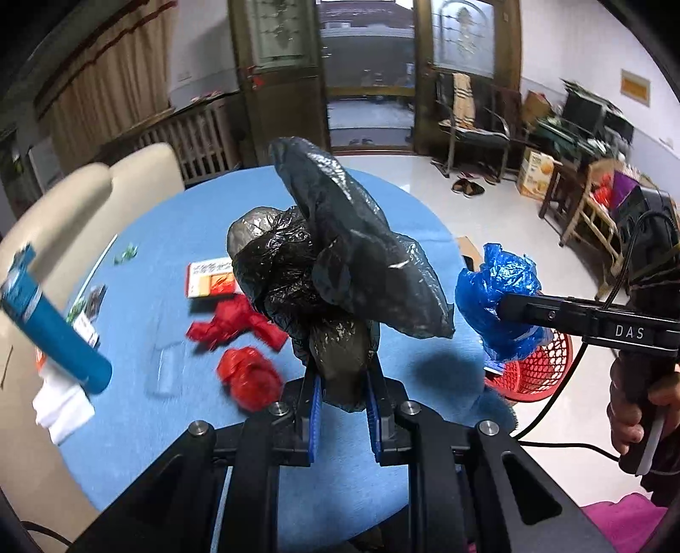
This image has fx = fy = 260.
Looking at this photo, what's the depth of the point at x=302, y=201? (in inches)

Close to 3.5 in.

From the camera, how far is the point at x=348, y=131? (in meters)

Depth: 2.527 m.

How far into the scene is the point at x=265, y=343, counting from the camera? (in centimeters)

Looks like 29.7 cm.

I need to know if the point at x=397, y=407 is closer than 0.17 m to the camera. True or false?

true

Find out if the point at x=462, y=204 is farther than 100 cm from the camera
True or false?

true

